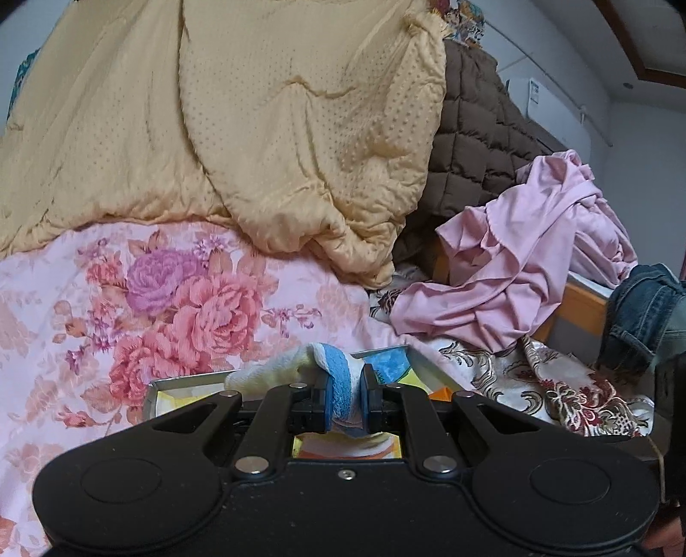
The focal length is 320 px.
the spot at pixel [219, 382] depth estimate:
35 centimeters
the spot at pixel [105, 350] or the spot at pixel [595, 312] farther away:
the spot at pixel [595, 312]
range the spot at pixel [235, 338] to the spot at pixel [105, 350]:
19 centimeters
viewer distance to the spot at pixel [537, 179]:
58 centimeters
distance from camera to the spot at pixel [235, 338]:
44 centimeters
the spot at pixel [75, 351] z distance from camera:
29 centimeters
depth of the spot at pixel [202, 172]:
55 centimeters
